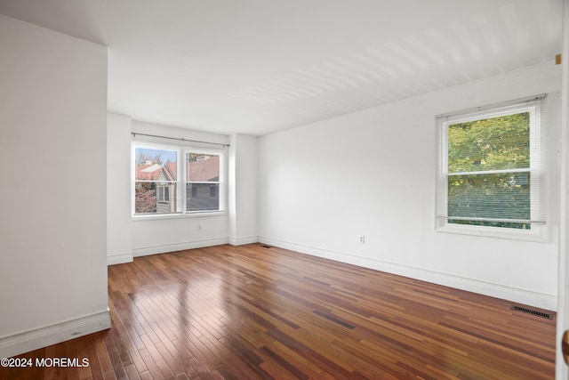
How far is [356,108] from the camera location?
14.2 feet

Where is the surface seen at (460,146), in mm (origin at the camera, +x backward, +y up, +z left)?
(-3465, 580, -2349)

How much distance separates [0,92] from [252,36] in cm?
203

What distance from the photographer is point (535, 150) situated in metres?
2.89

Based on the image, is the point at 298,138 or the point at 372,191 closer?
the point at 372,191

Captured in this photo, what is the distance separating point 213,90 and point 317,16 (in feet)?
6.31

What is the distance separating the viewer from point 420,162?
371cm

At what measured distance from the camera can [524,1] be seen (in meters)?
1.92

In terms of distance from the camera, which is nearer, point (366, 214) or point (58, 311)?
point (58, 311)

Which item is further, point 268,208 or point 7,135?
point 268,208

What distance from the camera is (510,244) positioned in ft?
9.86

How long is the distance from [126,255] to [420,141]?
17.2 ft

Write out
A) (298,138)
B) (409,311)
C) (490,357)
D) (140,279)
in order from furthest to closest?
(298,138) > (140,279) > (409,311) > (490,357)

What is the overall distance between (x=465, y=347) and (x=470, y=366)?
0.25 meters

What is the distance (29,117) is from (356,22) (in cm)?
280

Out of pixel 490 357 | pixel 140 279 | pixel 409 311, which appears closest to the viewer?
pixel 490 357

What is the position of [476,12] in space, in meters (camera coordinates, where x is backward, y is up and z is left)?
(-2.04, 1.39, -1.51)

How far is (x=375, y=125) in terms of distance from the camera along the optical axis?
13.9 ft

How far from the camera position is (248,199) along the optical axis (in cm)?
646

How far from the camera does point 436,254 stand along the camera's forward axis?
3564 mm

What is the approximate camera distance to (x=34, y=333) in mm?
2109

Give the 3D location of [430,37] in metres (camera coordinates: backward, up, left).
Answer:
(-2.36, 1.38, -1.33)

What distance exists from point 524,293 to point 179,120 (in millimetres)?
5787
